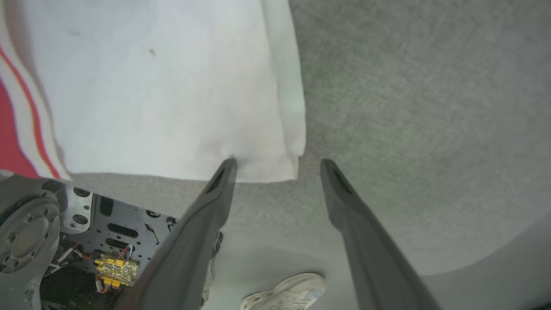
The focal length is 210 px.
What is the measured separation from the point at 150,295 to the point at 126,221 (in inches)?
15.67

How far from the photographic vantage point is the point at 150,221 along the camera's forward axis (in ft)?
1.192

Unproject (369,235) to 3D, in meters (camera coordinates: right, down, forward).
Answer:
(0.030, 0.027, 0.066)

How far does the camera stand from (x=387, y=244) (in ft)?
0.203

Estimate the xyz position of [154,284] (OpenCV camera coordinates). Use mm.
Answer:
(-31, 34, 53)

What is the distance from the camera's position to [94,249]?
38.7cm

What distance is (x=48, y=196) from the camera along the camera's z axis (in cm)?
28.1

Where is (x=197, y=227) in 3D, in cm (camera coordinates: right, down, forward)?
(-2.6, 2.5, 7.0)

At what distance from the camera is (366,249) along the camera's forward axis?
0.064 metres

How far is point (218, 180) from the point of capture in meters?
0.091

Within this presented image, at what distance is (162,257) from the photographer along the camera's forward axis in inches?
2.33

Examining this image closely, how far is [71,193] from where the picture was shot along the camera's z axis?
0.324 m

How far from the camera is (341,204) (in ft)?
0.259
